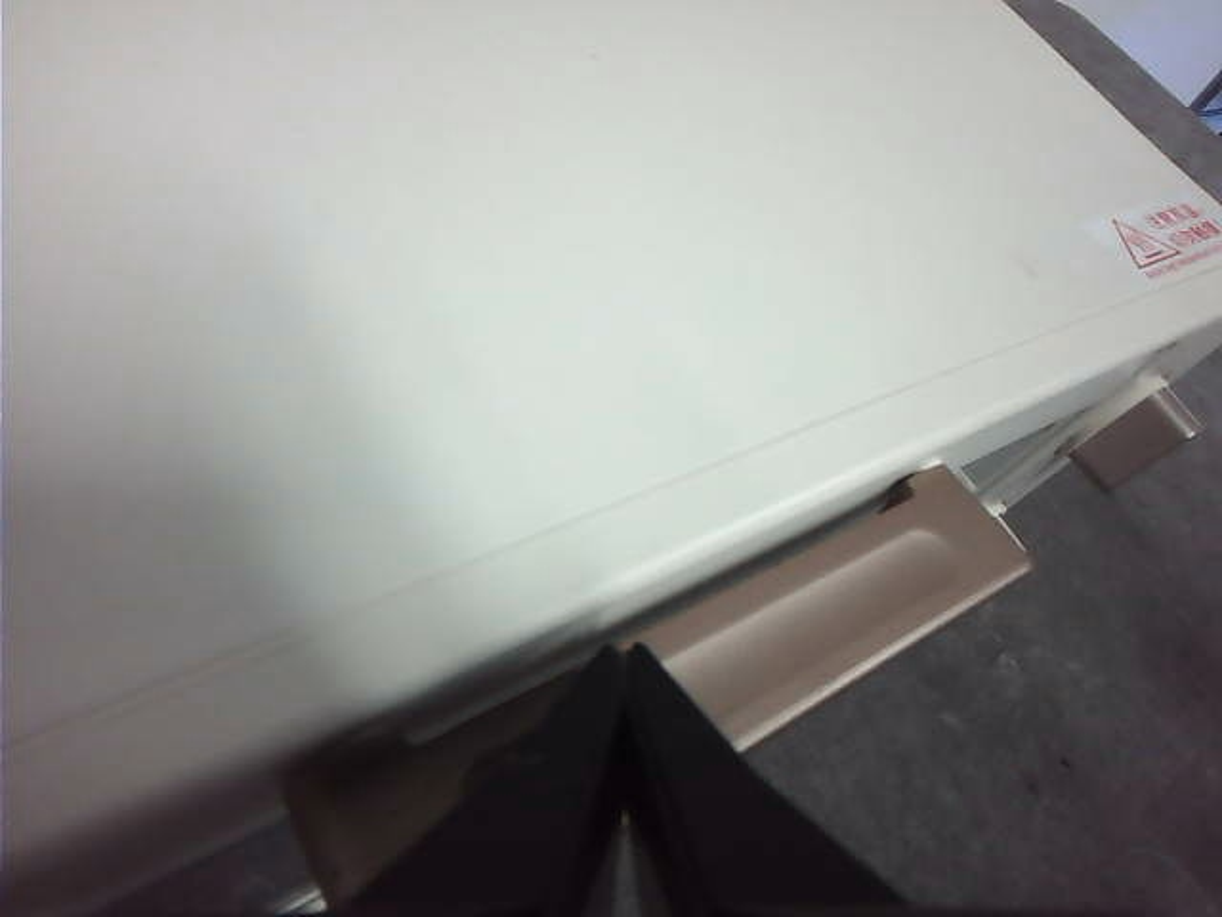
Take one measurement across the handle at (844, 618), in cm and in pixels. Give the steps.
True size ≈ 2.3 cm
Endpoints: (802, 551), (875, 668)
Size in the image = √((875 - 802)² + (668 - 551)²) = 138 px
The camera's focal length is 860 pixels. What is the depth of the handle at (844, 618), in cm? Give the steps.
Depth = focal length · true size / size in the image = 860 · 2.3 / 138 = 14.3 cm
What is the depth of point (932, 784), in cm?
35.4
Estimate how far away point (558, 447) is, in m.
0.140
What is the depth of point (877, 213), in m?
0.193
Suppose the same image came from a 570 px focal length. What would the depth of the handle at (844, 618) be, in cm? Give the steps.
Depth = focal length · true size / size in the image = 570 · 2.3 / 138 = 9.5 cm
